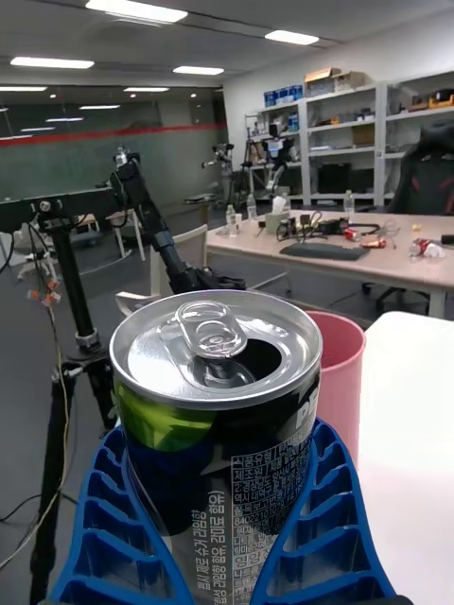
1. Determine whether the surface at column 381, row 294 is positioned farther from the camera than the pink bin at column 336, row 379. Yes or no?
Yes
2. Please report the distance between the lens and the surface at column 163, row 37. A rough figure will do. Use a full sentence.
The depth of the surface at column 163, row 37 is 5.1 m.
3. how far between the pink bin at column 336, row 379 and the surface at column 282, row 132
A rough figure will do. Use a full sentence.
The distance from the pink bin at column 336, row 379 to the surface at column 282, row 132 is 7.6 m.
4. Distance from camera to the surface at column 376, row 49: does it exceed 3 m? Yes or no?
Yes
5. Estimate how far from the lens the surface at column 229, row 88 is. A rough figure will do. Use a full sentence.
The surface at column 229, row 88 has a depth from the camera of 7.7 m.
